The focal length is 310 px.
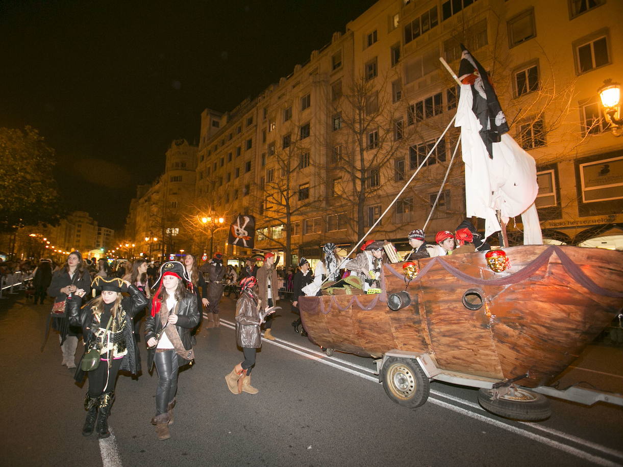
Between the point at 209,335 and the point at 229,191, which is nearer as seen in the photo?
the point at 209,335

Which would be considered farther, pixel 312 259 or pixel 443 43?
pixel 312 259

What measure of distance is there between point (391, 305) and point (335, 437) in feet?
5.67

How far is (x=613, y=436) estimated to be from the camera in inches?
142

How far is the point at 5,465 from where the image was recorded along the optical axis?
9.12 ft

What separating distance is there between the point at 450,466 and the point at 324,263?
210 inches

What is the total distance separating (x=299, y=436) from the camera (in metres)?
3.48

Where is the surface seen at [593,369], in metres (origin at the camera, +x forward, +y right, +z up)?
(6.17, 5.46, -2.64)

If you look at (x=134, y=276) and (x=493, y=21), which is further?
(x=493, y=21)

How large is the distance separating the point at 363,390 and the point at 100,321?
3832 millimetres

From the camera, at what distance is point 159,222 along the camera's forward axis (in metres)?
55.4

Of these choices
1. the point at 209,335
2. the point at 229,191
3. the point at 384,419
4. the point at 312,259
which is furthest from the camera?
the point at 229,191

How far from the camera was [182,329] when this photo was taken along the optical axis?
12.1 feet

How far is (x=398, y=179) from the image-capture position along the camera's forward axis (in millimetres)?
20456

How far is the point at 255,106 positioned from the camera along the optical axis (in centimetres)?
3807

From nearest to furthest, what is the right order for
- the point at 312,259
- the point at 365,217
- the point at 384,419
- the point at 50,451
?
1. the point at 50,451
2. the point at 384,419
3. the point at 365,217
4. the point at 312,259

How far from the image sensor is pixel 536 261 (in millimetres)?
3024

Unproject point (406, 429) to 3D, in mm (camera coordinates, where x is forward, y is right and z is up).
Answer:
(3681, 1122, -2315)

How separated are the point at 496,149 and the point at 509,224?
9859mm

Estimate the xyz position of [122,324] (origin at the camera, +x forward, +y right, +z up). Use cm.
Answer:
(373, -234, -113)

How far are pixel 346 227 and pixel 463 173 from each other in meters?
10.1

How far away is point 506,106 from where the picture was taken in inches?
495

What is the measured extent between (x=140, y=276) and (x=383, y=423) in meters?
6.23
